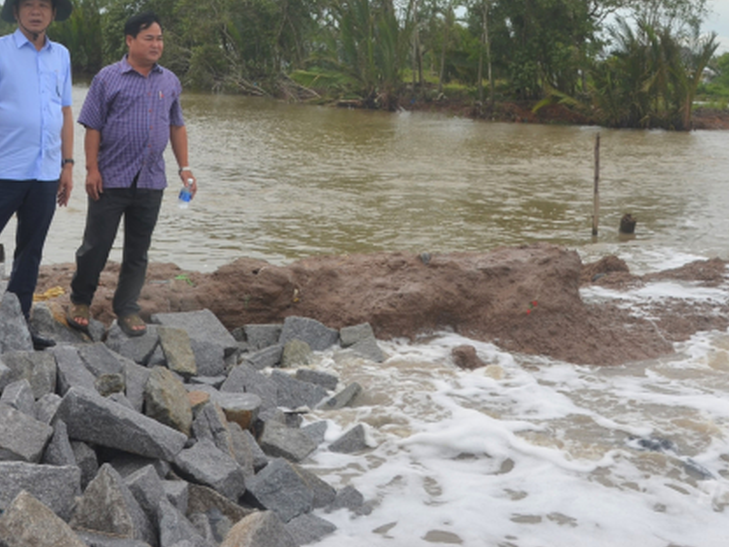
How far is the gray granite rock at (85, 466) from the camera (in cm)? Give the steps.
Edge pixels: (73, 441), (85, 487)
Physical span ≈ 18.7 cm
Apparent span = sqrt((85 - 73)^2 + (487 - 441)^2) = 48 px
Focal length ≈ 870 px
Distance from the camera = focal length * physical span / apparent span = 870 * 18.7 / 48 = 338.9 cm
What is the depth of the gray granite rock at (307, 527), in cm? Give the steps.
Edge pixels: (295, 542), (331, 522)
Physical span ≈ 15.8 cm
Apparent span = sqrt((331 - 295)^2 + (542 - 522)^2) = 41 px
Distance from the camera = focal length * physical span / apparent span = 870 * 15.8 / 41 = 335.3 cm
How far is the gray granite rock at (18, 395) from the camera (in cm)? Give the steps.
Edge pixels: (24, 379), (24, 414)
Physical span ≈ 14.0 cm
Apparent span = 414 - 379 = 35 px
Distance from the camera = focal length * physical span / apparent span = 870 * 14.0 / 35 = 348.0 cm
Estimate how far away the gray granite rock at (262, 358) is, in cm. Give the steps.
Edge pixels: (242, 361), (283, 349)
Physical span ≈ 26.1 cm
Apparent span = sqrt((283 - 242)^2 + (361 - 349)^2) = 43 px
Distance from the camera = focal length * physical span / apparent span = 870 * 26.1 / 43 = 528.1 cm
